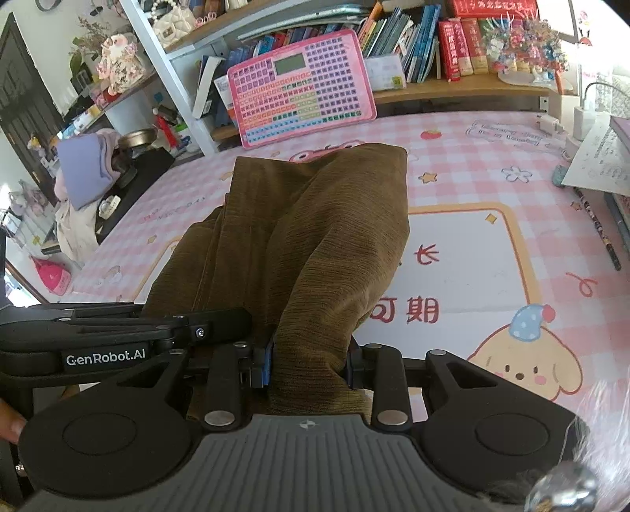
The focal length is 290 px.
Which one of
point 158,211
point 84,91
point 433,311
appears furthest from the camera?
point 84,91

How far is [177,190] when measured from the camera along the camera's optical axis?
0.642 m

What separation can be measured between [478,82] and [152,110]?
1.126m

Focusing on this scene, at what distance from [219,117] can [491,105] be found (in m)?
0.697

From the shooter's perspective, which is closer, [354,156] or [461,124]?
[354,156]

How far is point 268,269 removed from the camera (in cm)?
14.9

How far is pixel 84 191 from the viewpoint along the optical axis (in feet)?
2.177

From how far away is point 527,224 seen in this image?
9.54 inches

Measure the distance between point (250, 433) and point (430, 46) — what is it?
68.9cm

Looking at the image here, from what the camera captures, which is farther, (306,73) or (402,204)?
(306,73)

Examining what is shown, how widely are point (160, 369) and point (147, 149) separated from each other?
101.5cm

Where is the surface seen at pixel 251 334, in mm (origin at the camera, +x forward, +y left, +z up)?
(136, 25, -34)

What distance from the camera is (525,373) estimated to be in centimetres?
15.8

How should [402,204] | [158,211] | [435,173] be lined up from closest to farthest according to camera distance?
[402,204] → [435,173] → [158,211]

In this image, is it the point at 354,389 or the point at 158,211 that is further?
the point at 158,211

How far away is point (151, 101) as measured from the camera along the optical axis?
0.946m

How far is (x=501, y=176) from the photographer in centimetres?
30.4

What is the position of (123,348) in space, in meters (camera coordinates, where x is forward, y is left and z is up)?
(0.092, 0.068, -0.032)

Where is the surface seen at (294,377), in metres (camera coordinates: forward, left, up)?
(0.099, 0.004, -0.041)

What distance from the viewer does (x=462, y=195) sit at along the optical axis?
12.05 inches

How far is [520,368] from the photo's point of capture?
16.2 centimetres

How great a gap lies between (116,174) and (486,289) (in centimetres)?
87.6

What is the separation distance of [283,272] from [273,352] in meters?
0.046
